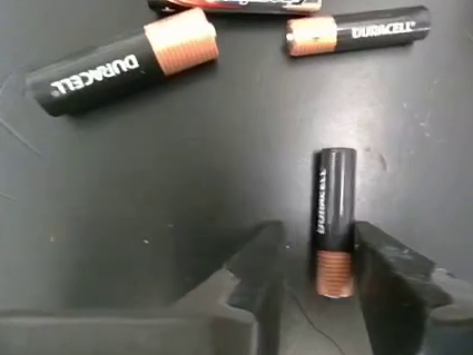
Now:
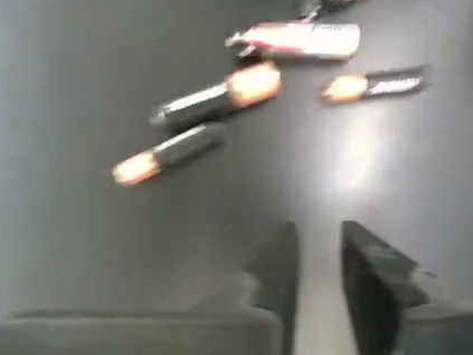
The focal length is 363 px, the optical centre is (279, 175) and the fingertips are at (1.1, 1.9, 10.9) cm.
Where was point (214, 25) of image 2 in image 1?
out of view
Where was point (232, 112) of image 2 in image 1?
[151, 86]
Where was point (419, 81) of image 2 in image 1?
[419, 26]
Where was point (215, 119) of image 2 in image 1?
[128, 95]
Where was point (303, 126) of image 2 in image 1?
[259, 94]
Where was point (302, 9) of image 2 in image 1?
out of view
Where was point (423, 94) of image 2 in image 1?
[426, 43]
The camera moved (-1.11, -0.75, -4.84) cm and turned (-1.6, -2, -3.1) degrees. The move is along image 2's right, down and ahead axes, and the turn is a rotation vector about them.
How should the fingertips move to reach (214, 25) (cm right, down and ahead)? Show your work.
Match in image 1: out of view, so can't triangulate
Depth ≈ 15.4 cm
Right of the camera = (x - centre x) · depth / focal length = (214 - 279) · 15.4 / 363 = -2.8 cm
Down from the camera = (y - centre y) · depth / focal length = (25 - 175) · 15.4 / 363 = -6.4 cm
From the fingertips = (right, down, depth) - fingertips = (-2.8, -6.4, 15.4) - (1.1, 1.9, 10.9) = (-3.9, -8.3, 4.5) cm
Is that point where the fingertips would close? no
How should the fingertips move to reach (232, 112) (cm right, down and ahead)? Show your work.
Match in image 1: (151, 86)
Lens distortion: small
Corrected for the turn = (151, 86) rotated by (1.6, 2, 3.1) degrees = (169, 70)
Parallax in x = 169 - 232 = -63 px
Pixels from centre = 169 - 279 = -110 px
Depth = (focal length · move right - pixels from centre · move ahead) / parallax = (363 · (-1.11) - (-110) · (-4.84)) / (-63) = (-402.93 - 532.4) / (-63) = -935.33 / (-63) = 14.8 cm
Right of the camera = (x - centre x) · depth / focal length = (232 - 279) · 14.8 / 363 = -1.9 cm
Down from the camera = (y - centre y) · depth / focal length = (112 - 175) · 14.8 / 363 = -2.6 cm
From the fingertips = (right, down, depth) - fingertips = (-1.9, -2.6, 14.8) - (1.1, 1.9, 10.9) = (-3.0, -4.5, 3.9) cm
Is that point where the fingertips would close? no
